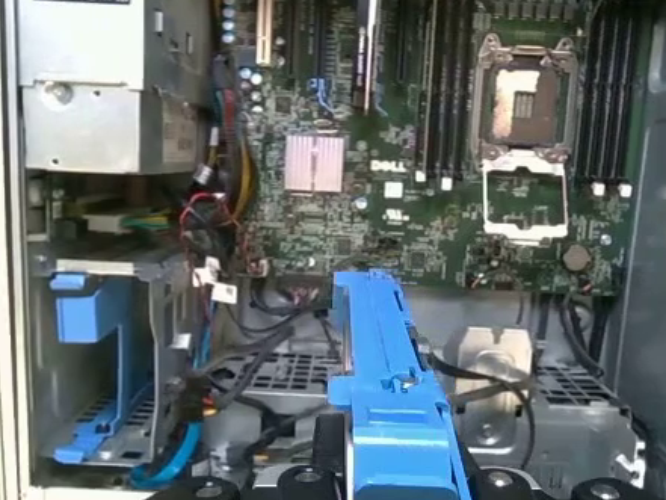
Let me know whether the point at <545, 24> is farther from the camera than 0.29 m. yes
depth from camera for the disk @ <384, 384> approx. 0.139 m
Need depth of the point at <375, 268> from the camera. approx. 0.473 m
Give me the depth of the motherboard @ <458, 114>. approx. 0.455 m
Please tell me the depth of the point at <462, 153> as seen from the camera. approx. 0.459 m
